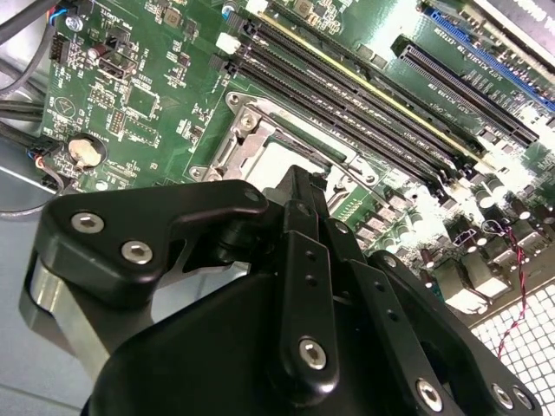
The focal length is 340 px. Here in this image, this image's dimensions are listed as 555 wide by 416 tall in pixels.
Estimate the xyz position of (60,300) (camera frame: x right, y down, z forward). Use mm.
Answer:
(-45, 20, 71)

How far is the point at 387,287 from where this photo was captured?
0.094 meters

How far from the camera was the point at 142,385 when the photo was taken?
52mm

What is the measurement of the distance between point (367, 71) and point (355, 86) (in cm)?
1.1

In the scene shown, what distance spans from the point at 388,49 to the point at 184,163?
0.133m

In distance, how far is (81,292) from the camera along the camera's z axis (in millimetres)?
69

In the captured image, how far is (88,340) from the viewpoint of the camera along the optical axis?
0.066 metres

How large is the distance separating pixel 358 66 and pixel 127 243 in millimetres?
143

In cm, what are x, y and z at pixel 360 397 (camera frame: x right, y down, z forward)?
(1.6, 3.8, 6.7)

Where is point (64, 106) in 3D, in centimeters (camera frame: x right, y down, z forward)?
(-12.5, -5.9, 20.1)

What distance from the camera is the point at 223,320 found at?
71 mm

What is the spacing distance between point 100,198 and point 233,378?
0.050m

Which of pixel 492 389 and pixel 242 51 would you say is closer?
pixel 492 389

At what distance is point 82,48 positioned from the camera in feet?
0.590

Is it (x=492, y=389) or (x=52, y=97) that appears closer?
(x=492, y=389)

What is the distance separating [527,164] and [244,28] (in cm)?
17.5

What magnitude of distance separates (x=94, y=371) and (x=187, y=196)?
1.85 inches

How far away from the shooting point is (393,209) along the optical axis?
0.715 ft

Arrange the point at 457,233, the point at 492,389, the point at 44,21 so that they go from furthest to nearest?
the point at 457,233
the point at 44,21
the point at 492,389

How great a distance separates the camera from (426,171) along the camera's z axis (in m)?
0.204

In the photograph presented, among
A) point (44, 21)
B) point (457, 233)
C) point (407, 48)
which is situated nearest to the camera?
point (407, 48)

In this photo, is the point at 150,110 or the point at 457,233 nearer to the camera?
the point at 150,110

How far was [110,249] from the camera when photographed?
6.8 centimetres
